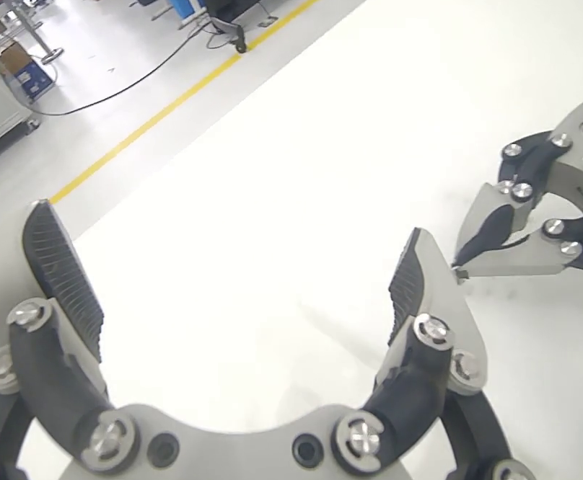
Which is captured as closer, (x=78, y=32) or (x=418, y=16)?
(x=418, y=16)

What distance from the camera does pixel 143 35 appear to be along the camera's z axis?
9.562 ft

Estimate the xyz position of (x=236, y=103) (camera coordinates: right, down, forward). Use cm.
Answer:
(-29.0, -73.1, 177.7)

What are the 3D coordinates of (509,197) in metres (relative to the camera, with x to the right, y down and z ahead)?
(0.130, -0.026, 0.220)

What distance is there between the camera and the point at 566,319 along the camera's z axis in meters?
0.263

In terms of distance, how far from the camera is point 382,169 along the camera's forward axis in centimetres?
37.4

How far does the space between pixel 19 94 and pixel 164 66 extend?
4.551ft

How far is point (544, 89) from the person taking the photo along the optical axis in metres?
0.374

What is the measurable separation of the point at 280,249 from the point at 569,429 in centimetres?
24.6

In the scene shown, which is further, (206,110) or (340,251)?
(206,110)

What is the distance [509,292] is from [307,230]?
0.567 ft

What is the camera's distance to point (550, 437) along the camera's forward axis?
0.233 meters

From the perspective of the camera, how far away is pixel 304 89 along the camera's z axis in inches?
19.11

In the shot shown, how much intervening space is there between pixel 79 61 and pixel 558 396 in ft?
13.652

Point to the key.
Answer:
(461,274)

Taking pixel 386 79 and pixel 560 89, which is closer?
pixel 560 89

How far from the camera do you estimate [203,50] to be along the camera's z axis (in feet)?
7.504

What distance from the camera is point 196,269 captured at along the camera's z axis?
369 millimetres
